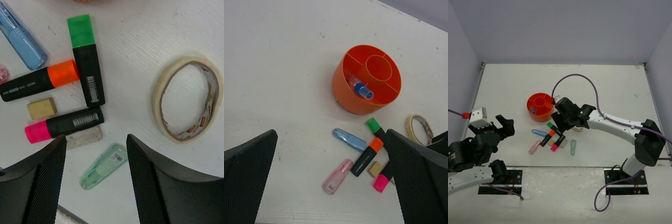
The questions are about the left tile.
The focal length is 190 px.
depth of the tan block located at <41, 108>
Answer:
24.0 cm.
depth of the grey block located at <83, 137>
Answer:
24.9 cm.
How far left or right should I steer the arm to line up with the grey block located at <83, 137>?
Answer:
Left 1.7 cm.
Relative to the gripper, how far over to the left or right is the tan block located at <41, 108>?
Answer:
Left 7.0 cm.
